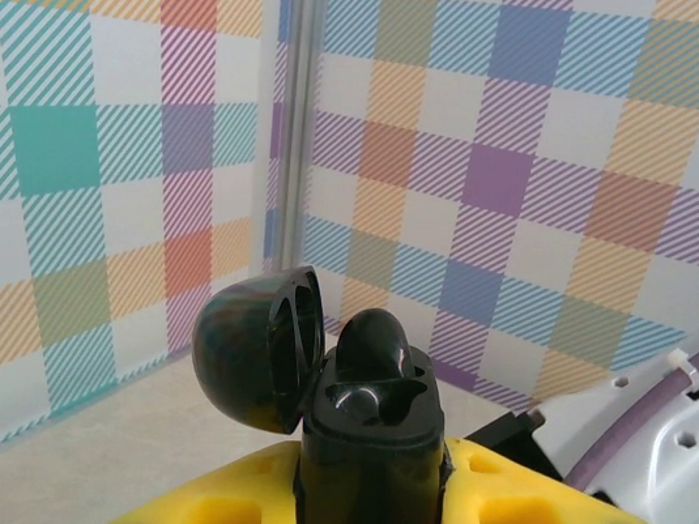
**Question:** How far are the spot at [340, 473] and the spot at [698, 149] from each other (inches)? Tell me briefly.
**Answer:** About 27in, straight-line.

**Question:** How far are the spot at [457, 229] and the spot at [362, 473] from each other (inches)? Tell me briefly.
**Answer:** About 29in, straight-line.

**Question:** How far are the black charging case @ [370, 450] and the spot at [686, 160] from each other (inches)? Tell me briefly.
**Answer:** About 27in, straight-line.

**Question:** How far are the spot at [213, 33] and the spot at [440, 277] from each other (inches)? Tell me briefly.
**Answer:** About 19in, straight-line.

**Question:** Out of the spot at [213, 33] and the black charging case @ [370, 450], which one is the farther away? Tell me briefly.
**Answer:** Probably the spot at [213, 33].

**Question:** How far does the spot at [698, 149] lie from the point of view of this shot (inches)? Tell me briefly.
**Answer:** The depth is 23in.

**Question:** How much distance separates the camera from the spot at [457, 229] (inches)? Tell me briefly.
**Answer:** Approximately 30in.

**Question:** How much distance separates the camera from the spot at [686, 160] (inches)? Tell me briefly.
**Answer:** Maybe 24in.

